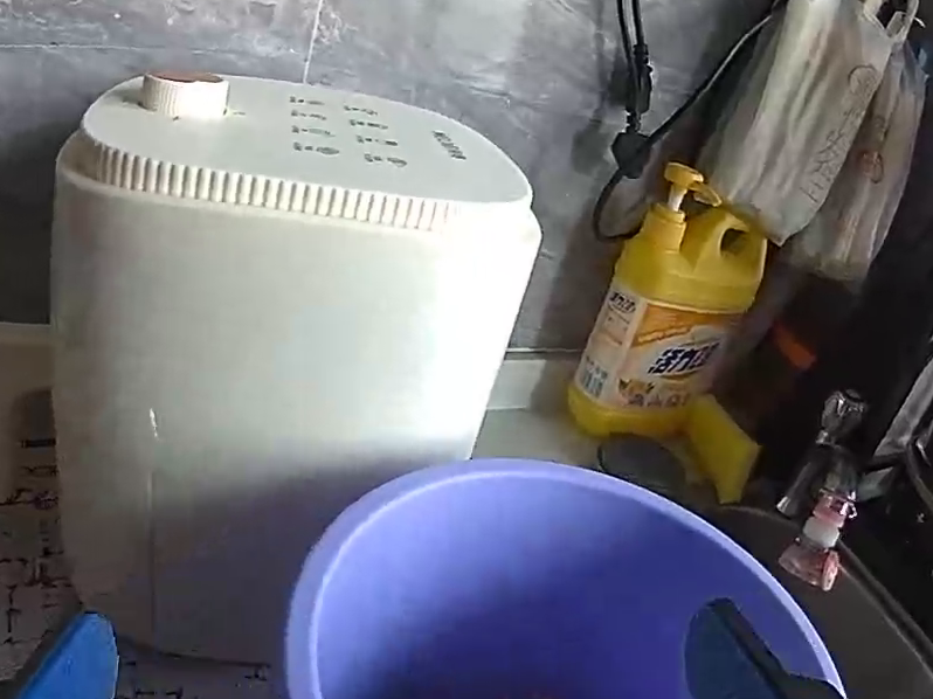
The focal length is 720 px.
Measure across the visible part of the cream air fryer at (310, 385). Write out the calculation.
Actual span: about 18.6 cm
Opposite edges: (47, 327), (481, 424)
Apparent span = sqrt((481 - 47)^2 + (424 - 327)^2) = 445 px
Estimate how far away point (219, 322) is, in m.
0.24
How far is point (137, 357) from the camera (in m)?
0.25
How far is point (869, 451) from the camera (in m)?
0.58
